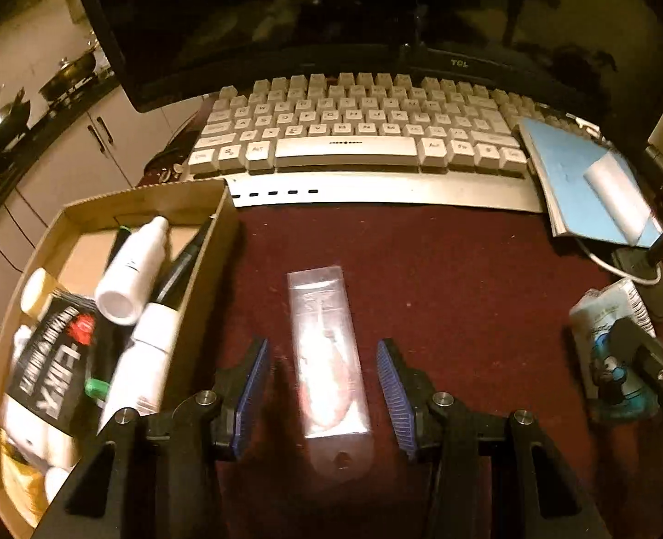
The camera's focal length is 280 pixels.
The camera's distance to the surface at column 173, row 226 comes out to 19.6 centimetres.
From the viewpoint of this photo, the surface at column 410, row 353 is 13.7 centimetres away.
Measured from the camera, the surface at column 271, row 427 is 12.0 centimetres away.
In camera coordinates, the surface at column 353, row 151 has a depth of 18.9 centimetres.
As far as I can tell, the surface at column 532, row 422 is 6.1 centimetres from the camera.
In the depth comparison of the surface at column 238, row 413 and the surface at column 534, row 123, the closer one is the surface at column 238, row 413.
